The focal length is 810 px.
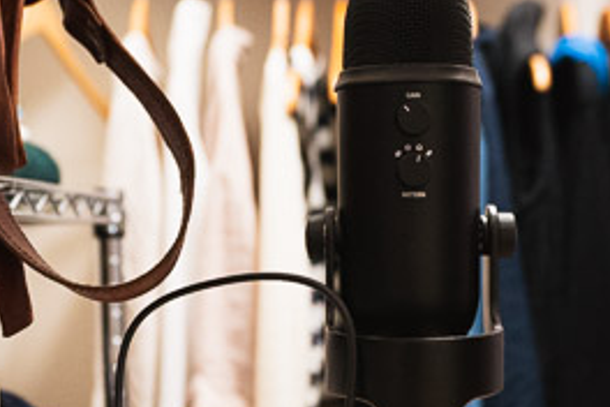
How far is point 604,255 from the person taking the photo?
1052mm

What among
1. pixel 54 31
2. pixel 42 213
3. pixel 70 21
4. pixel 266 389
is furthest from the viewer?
pixel 54 31

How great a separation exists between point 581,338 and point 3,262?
0.78 metres

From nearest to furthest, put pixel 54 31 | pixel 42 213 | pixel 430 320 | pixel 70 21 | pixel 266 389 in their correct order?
pixel 430 320 → pixel 70 21 → pixel 42 213 → pixel 266 389 → pixel 54 31

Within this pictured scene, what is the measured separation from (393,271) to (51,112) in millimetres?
1076

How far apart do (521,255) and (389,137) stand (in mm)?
672

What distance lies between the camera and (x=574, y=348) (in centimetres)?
105

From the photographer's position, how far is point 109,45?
578 millimetres

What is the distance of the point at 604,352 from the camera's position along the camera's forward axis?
104 cm

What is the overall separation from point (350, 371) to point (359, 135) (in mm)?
128

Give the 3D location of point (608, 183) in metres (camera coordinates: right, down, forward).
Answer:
(0.41, -0.03, 1.07)

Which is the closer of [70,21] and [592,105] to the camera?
[70,21]

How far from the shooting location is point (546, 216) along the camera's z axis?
1061 millimetres

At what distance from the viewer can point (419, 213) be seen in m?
0.44

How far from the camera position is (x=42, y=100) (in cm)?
140

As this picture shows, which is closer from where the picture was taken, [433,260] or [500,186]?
[433,260]

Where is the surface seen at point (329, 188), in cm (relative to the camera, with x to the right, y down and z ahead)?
(4, -2, 114)

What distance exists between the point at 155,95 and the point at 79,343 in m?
0.91

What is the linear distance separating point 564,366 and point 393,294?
2.30ft

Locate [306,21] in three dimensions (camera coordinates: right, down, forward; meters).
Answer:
(0.01, -0.25, 1.20)

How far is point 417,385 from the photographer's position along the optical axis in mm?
422

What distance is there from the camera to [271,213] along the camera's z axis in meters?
1.06

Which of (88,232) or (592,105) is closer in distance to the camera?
(592,105)
